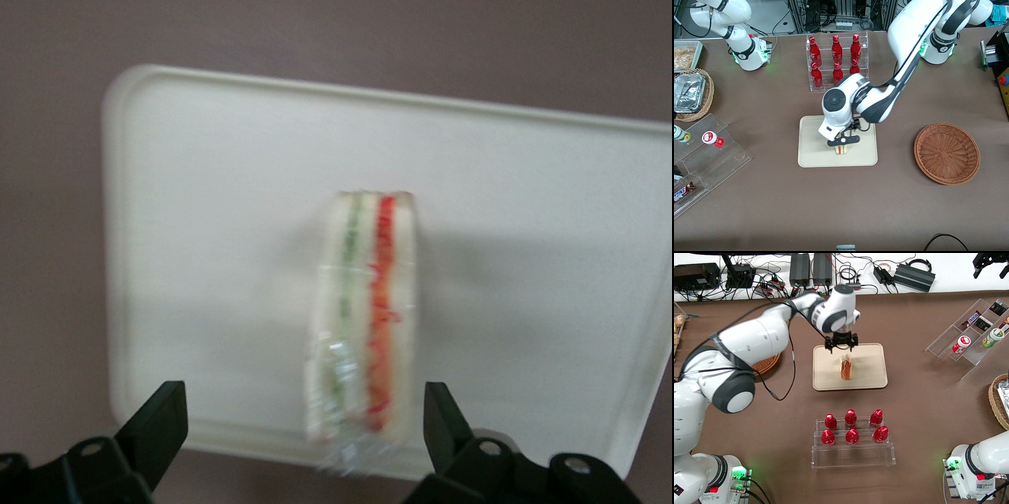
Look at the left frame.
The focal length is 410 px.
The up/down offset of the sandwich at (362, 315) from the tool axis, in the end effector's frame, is 17 mm up.
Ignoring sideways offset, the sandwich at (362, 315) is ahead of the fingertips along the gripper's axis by 43 mm.
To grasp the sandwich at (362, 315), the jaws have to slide right.
